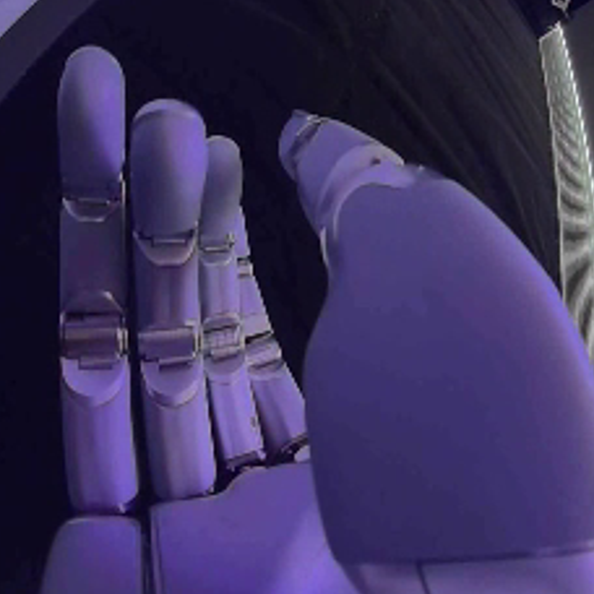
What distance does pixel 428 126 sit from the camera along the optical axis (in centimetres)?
94.7

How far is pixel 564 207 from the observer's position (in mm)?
1384

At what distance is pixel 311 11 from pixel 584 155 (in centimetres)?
175.7

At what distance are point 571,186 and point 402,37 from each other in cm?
120.7

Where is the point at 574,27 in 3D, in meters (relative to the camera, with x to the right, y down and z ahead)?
(2.127, -1.637, 1.836)

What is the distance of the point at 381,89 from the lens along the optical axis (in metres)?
0.851

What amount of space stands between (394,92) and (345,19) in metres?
0.213

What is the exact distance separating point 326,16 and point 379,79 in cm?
19.5

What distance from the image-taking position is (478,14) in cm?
139.3

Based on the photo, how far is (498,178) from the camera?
3.789ft

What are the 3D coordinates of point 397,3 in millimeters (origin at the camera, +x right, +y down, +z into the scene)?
(324, -779, 970)

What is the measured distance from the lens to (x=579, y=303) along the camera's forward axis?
117.8 cm

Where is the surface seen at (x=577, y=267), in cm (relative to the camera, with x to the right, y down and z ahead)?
(123.4, -8.1, 124.6)

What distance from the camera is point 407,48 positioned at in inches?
37.56

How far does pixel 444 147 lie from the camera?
0.975 meters

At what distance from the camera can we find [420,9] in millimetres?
1054
